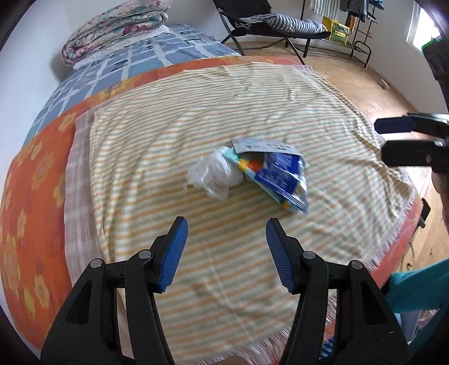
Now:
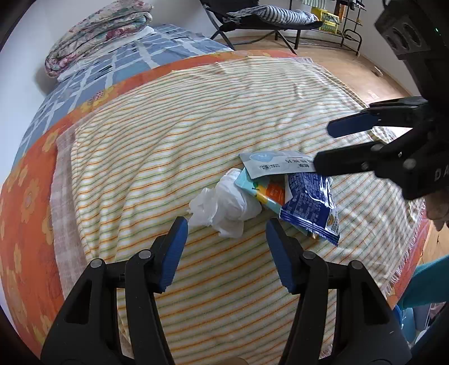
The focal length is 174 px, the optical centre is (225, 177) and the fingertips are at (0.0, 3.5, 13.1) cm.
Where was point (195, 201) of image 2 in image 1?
[191, 167]
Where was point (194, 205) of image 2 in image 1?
[190, 169]
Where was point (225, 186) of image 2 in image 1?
[215, 155]
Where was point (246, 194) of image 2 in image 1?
[230, 162]
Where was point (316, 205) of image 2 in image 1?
[285, 175]
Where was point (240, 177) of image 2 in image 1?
[228, 151]
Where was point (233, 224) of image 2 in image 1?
[220, 189]
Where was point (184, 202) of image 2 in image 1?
[183, 170]
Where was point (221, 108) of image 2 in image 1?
[222, 103]
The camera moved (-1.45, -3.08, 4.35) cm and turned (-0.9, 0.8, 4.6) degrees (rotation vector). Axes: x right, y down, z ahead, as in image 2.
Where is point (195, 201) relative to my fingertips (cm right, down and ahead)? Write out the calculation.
In image 1: (191, 167)
Lens distortion: small
Without the rotation = (191, 167) rotated by (0.9, -0.8, -4.6) degrees = (188, 167)
Shift in y = 167 - 201 = -34 px
Pixels from centre = 167 - 177 = -10 px
Depth = (focal length · move down - pixels from centre · move ahead) / shift = (174 · (-3.08) - (-10) · 4.35) / (-34) = (-535.92 - (-43.5)) / (-34) = -492.42 / (-34) = 14.5 cm
Right of the camera = (x - centre x) · depth / focal length = (195 - 225) · 14.5 / 174 = -2.5 cm
Down from the camera = (y - centre y) · depth / focal length = (201 - 177) · 14.5 / 174 = 2.0 cm
From the fingertips = (right, down, depth) - fingertips = (-2.5, 2.0, 14.5) - (0.0, 3.5, 13.1) = (-2.5, -1.5, 1.4) cm
If I closed now, would that point be between the fingertips? no
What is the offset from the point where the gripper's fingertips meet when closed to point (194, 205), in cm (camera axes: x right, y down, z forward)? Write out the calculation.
In image 1: (190, 169)
Lens distortion: small
Without the rotation = (190, 169) rotated by (0.9, -0.8, -4.6) degrees = (187, 169)
Shift in y = 169 - 205 = -36 px
Pixels from centre = 169 - 177 = -8 px
Depth = (focal length · move down - pixels from centre · move ahead) / shift = (174 · (-3.08) - (-8) · 4.35) / (-36) = (-535.92 - (-34.8)) / (-36) = -501.12 / (-36) = 13.9 cm
Right of the camera = (x - centre x) · depth / focal length = (194 - 225) · 13.9 / 174 = -2.5 cm
Down from the camera = (y - centre y) · depth / focal length = (205 - 177) · 13.9 / 174 = 2.2 cm
From the fingertips = (right, down, depth) - fingertips = (-2.5, 2.2, 13.9) - (0.0, 3.5, 13.1) = (-2.5, -1.3, 0.8) cm
If I closed now, would that point be between the fingertips? maybe
